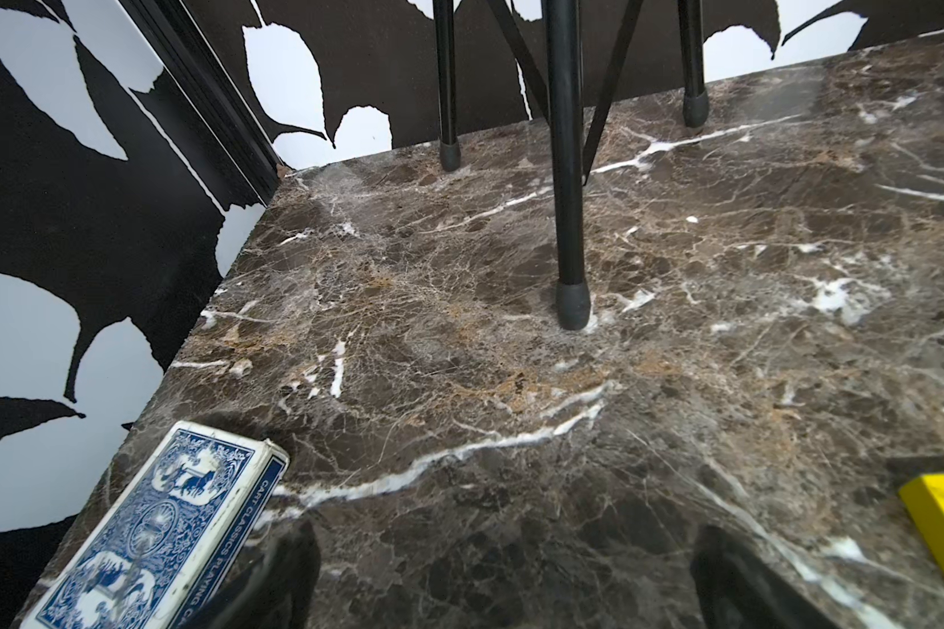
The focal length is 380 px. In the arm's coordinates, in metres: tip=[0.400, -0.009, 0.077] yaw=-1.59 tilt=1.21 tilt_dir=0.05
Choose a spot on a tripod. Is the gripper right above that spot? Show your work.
Tripod: at (570, 232)
Spot straight below the gripper: (530, 594)
Error right in the image ≈ 0.034 m
Error up in the image ≈ 0.125 m
Image right, in the arm's axes = (cos(yaw), sin(yaw)) = (cos(-1.59), sin(-1.59)) = (-0.019, -1.000)
Image up, in the arm's axes = (-sin(yaw), cos(yaw)) = (1.000, -0.019)
Move = error right · image right + error up · image up = 0.034 · (-0.019, -1.000) + 0.125 · (1.000, -0.019) = (0.124, -0.036) m
Target = tip + move = (0.400, -0.009) + (0.124, -0.036) = (0.524, -0.045) m
Distance to move = √(0.124² + (-0.036)²) = 0.129 m
Lined up (within 0.02 m)? 0.129 ≥ 0.02, so no
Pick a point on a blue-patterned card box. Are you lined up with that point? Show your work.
Blue-patterned card box: at (154, 551)
Spot straight below the gripper: (530, 594)
Error right in the image ≈ -0.153 m
Error up in the image ≈ 0.016 m
Image right, in the arm's axes = (cos(yaw), sin(yaw)) = (cos(-1.59), sin(-1.59)) = (-0.019, -1.000)
Image up, in the arm's axes = (-sin(yaw), cos(yaw)) = (1.000, -0.019)
Move = error right · image right + error up · image up = -0.153 · (-0.019, -1.000) + 0.016 · (1.000, -0.019) = (0.019, 0.153) m
Target = tip + move = (0.400, -0.009) + (0.019, 0.153) = (0.419, 0.144) m
Distance to move = √(0.019² + 0.153²) = 0.154 m
Lined up (within 0.02 m)? 0.154 ≥ 0.02, so no
